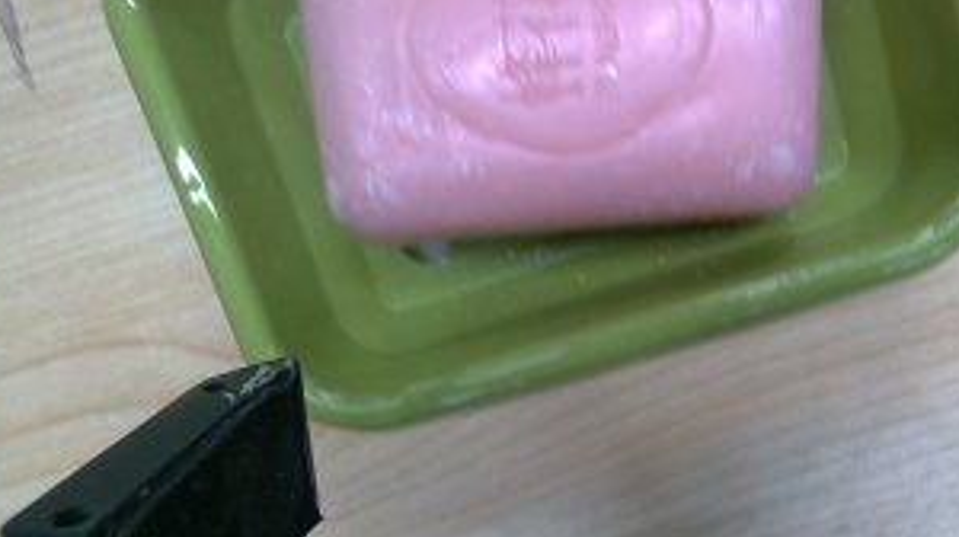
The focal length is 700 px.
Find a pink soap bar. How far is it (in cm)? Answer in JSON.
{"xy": [532, 107], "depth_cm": 10.0}
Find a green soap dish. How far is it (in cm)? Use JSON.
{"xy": [433, 334], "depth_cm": 13.6}
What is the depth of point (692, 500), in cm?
15.6
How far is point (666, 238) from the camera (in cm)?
13.3
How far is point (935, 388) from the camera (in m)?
0.149
